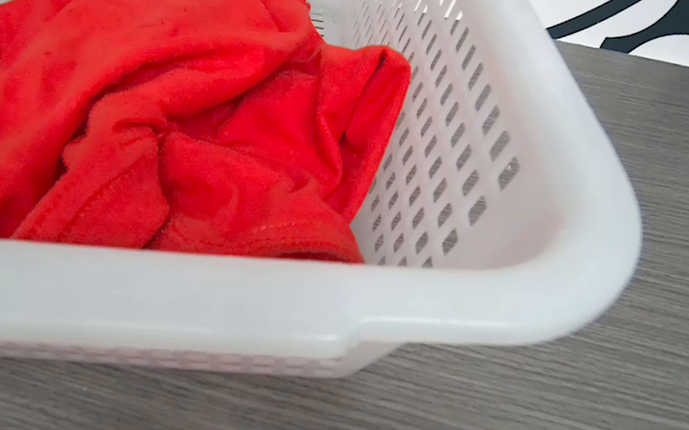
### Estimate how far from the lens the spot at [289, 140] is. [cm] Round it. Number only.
20

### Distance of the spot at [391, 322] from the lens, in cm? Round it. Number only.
8

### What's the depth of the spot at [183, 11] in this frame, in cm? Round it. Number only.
20

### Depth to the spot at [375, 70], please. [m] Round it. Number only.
0.20

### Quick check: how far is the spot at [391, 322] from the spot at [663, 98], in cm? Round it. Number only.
36

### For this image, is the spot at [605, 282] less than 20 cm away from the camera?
yes

